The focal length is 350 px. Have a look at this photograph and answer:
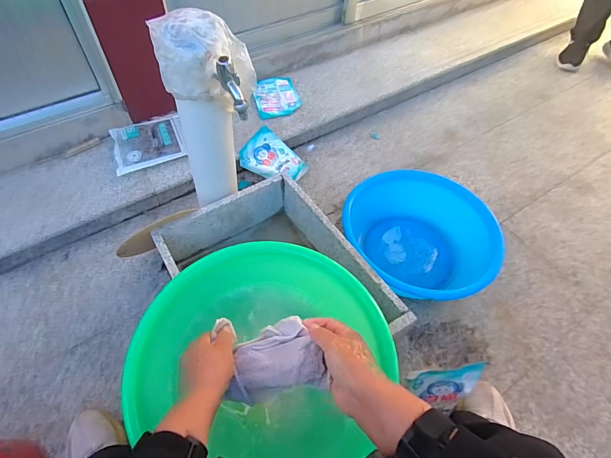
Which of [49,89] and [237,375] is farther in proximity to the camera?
[49,89]

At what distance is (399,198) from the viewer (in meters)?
1.03

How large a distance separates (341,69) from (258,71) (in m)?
0.33

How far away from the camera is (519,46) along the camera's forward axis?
159.6 centimetres

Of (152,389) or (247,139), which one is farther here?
(247,139)

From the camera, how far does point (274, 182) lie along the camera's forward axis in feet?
2.91

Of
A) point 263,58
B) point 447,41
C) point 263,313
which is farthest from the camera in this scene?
point 447,41

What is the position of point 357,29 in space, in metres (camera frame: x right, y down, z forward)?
(0.202, -0.795, 1.399)

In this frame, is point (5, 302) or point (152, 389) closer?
point (152, 389)

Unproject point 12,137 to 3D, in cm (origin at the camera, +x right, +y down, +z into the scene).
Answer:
(-83.8, -26.2, 94.9)

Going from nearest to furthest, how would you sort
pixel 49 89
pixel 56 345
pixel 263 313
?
pixel 263 313 < pixel 56 345 < pixel 49 89

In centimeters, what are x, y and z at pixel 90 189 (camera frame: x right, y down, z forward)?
(-61.1, -11.3, 96.3)

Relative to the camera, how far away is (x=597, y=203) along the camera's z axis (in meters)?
1.16

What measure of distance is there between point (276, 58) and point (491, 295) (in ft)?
3.40

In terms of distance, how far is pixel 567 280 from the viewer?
97.7 centimetres

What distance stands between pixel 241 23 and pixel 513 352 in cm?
120.6

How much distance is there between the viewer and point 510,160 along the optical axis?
128.4 cm

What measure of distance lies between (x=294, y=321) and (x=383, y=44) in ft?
4.61

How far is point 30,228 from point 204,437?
2.692 feet

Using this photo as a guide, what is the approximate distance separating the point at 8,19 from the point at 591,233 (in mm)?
1652

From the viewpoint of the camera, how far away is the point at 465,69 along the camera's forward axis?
1479mm

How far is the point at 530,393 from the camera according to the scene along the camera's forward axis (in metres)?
0.81

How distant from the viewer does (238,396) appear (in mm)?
484
